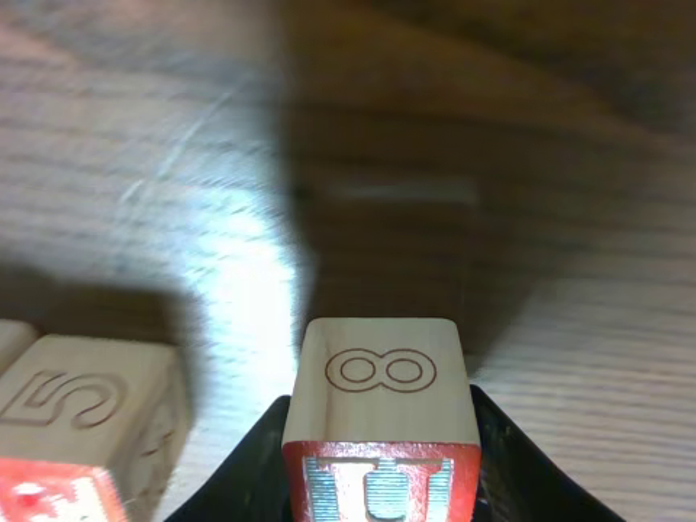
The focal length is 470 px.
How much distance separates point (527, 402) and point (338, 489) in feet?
0.17

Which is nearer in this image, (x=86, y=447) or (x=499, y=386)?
(x=86, y=447)

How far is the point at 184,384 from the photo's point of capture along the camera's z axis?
10.9cm

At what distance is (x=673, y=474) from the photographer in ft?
0.37

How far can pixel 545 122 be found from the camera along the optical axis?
74 millimetres

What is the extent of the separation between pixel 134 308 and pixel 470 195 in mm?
71

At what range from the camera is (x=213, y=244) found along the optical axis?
0.295 ft

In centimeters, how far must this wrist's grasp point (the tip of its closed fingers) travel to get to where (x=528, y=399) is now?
3.8

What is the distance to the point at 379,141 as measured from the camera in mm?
78

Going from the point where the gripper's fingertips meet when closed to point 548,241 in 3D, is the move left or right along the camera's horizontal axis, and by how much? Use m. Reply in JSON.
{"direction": "right", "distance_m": 0.033}

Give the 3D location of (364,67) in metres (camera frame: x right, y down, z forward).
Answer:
(0.003, -0.030, 0.072)

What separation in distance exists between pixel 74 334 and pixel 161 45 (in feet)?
0.21

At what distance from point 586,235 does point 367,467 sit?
0.182 feet

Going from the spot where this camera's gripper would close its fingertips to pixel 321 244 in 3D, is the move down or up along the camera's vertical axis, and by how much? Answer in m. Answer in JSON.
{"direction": "up", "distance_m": 0.037}

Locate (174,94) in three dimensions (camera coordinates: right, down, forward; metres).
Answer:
(-0.028, -0.027, 0.076)

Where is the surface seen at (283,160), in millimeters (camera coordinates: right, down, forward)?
(-11, -17, 81)

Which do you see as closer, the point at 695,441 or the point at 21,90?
the point at 21,90

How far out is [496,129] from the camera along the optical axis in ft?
0.25

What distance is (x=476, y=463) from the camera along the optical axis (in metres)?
0.07

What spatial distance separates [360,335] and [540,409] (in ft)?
0.16

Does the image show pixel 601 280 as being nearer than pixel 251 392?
Yes

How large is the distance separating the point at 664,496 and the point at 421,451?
0.09m

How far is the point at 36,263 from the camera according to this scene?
0.312 feet

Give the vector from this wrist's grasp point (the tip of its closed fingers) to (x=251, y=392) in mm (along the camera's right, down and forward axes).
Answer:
(-26, -4, 14)

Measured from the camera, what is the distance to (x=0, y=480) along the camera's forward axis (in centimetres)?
8.1
